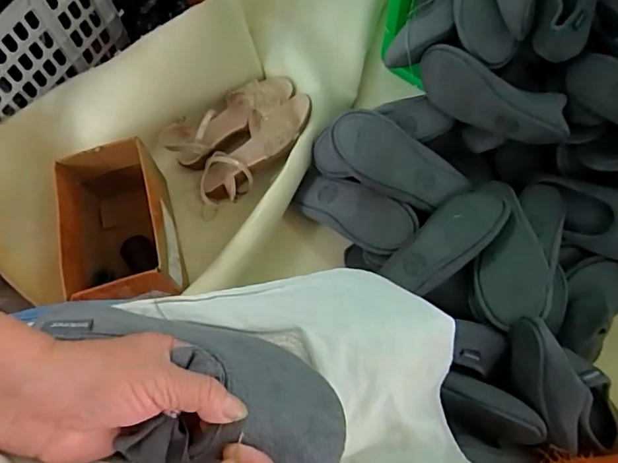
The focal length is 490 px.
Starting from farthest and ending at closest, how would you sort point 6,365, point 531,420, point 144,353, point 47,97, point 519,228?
point 47,97 > point 519,228 > point 531,420 > point 144,353 > point 6,365

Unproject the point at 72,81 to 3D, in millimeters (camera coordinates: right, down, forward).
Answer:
(-399, -254, 835)

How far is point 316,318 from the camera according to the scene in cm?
38.4

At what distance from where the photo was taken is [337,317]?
38.6cm

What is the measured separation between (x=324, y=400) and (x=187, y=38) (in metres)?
0.68

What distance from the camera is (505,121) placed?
29.11 inches

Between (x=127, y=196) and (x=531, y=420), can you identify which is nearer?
(x=531, y=420)

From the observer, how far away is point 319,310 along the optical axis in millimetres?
394

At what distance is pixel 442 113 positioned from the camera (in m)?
0.78

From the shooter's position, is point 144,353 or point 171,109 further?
point 171,109

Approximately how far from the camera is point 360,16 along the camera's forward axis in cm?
105.7

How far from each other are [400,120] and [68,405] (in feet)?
2.13

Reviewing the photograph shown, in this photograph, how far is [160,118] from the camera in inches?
35.88

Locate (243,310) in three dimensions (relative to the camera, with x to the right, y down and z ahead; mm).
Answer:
(-52, 63, 398)

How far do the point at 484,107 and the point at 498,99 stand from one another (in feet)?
0.08

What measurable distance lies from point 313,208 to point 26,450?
0.61 m

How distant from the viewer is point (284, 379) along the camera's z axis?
0.33m

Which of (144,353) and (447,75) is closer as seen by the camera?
(144,353)

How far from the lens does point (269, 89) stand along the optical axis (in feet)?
2.92

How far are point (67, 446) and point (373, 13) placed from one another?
99.4 cm

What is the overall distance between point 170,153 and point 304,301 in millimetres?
584

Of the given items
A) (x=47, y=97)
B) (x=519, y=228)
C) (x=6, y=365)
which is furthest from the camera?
(x=47, y=97)

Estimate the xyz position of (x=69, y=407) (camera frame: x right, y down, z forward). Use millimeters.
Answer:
(-125, 92, 258)
